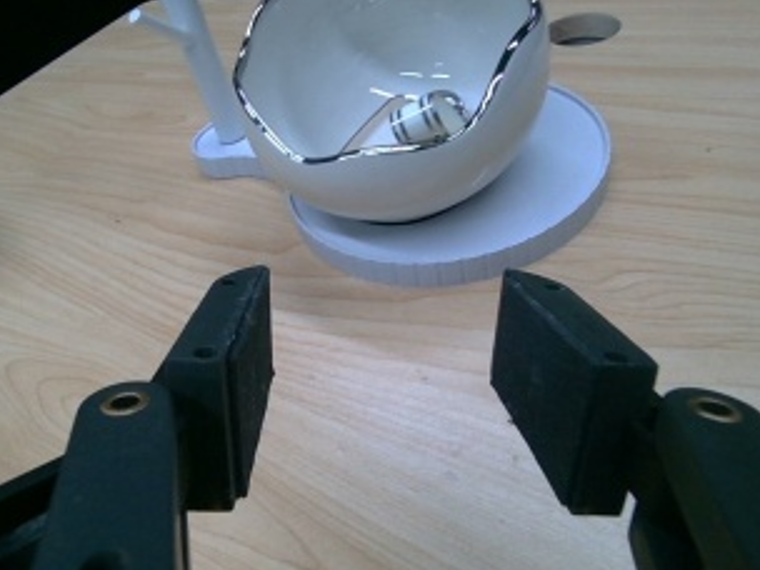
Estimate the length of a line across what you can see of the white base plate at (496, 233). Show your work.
True span ≈ 14.6 cm
Edges: (333, 264), (608, 145)
Span in the image = √((608 − 333)² + (264 − 145)²) = 300 px
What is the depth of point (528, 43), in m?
0.197
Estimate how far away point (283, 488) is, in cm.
19.9
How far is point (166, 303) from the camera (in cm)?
28.3
